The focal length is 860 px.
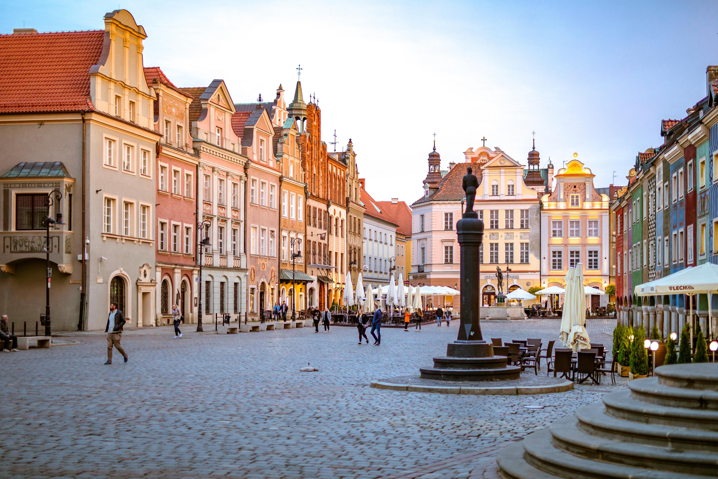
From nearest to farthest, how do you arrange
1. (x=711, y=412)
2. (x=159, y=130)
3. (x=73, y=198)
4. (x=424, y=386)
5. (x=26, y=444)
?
(x=711, y=412), (x=26, y=444), (x=424, y=386), (x=73, y=198), (x=159, y=130)

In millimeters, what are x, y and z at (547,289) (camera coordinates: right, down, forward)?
(15405, 4043, 70000)

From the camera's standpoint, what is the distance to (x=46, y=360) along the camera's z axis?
24.1 metres

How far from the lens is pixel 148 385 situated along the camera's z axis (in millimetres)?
17484

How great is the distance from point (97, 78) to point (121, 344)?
1708 cm

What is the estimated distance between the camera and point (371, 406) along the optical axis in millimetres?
14453

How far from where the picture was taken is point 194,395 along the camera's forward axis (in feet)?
52.3

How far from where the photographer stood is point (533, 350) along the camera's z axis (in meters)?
23.7

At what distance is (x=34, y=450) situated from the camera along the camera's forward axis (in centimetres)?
1026

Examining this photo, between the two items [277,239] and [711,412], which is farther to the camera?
[277,239]

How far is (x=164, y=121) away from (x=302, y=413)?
40.0 m

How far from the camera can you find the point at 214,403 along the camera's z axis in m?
14.8

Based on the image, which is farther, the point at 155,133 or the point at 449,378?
the point at 155,133

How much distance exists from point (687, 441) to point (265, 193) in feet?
195

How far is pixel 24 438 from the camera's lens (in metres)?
11.1

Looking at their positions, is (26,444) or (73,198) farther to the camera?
(73,198)

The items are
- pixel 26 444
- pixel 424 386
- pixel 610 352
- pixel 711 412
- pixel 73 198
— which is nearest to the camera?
pixel 711 412

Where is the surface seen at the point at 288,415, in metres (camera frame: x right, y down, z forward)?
(-1.11, 2.75, 13.43)

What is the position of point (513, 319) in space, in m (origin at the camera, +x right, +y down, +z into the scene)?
(12.30, 6.36, 68.19)

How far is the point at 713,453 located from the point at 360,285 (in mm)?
51375

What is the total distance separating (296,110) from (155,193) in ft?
97.7

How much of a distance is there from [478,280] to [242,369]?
257 inches

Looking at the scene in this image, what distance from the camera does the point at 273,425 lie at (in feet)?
40.7
